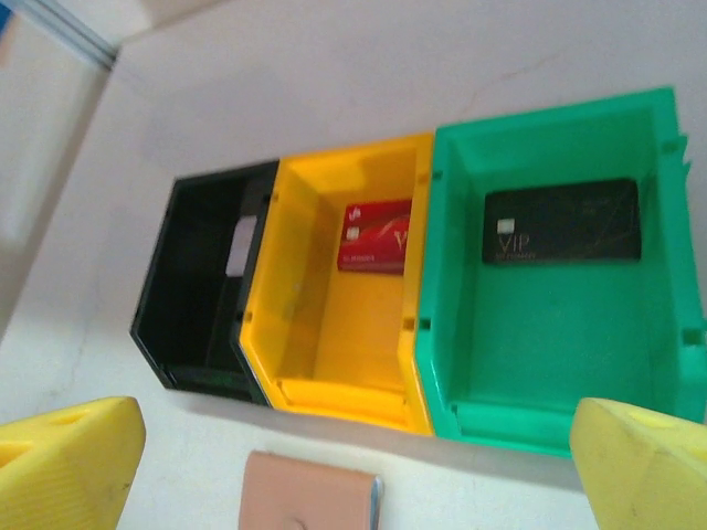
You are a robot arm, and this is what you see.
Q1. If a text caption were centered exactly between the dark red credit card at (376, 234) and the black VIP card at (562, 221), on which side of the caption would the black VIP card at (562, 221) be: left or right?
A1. right

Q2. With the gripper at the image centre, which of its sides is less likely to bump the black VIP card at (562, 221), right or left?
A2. left

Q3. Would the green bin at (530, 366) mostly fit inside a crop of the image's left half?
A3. no

